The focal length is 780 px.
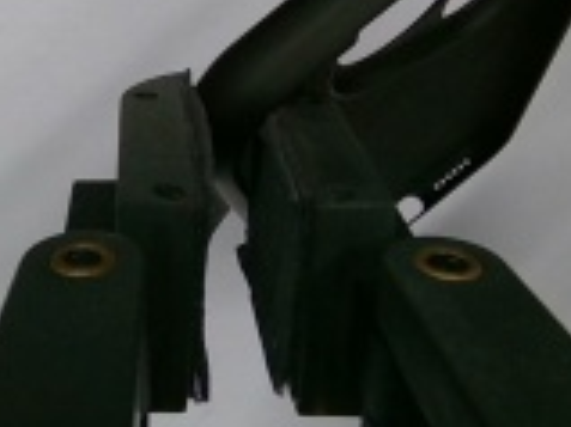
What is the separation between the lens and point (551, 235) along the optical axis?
292 mm

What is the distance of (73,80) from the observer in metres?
0.282

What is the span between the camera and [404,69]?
0.444ft

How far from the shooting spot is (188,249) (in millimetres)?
82

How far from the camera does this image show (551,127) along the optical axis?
0.302m

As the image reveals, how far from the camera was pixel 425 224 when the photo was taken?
0.286 metres

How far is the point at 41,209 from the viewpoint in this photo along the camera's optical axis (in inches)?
10.56

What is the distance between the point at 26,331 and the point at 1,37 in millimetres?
247

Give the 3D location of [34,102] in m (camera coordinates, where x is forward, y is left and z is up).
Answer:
(0.278, 0.093, 0.041)

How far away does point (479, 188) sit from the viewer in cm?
29.2

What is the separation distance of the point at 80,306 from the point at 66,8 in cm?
24.6

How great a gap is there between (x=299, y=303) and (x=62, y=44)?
23.0 cm

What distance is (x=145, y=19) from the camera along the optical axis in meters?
0.292

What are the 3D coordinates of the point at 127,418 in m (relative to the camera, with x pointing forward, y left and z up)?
(0.057, 0.012, -0.015)

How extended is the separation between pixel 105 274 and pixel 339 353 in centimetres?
2.8

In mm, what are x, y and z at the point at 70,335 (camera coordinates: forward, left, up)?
(65, 18, -10)

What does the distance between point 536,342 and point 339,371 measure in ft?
0.082
